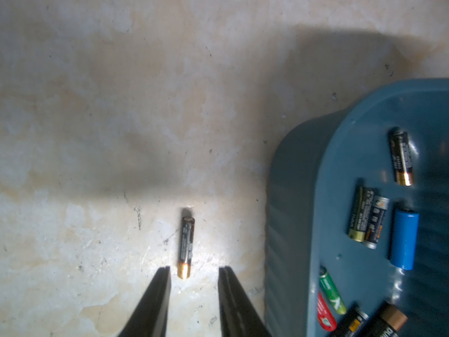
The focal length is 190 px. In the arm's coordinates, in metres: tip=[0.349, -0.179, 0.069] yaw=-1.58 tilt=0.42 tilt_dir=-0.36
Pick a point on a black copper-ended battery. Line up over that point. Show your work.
Black copper-ended battery: pixel (186, 245)
Going straight down, the gripper lands at: (190, 237)
Offset right in the image ≈ -0.002 m
Offset up in the image ≈ -0.005 m
Image right, in the arm's axes = (cos(yaw), sin(yaw)) = (cos(-1.58), sin(-1.58)) = (-0.009, -1.000)
Image up, in the arm's axes = (-sin(yaw), cos(yaw)) = (1.000, -0.009)
Move = offset right * image right + offset up * image up = -0.002 * (-0.009, -1.000) + (-0.005) * (1.000, -0.009) = (-0.005, 0.002) m
New position = tip + move = (0.349, -0.179) + (-0.005, 0.002) = (0.344, -0.177) m
Distance to move = sqrt((-0.005)^2 + 0.002^2) = 0.005 m
Lined up before the move (within 0.02 m)? 0.005 < 0.02, so yes
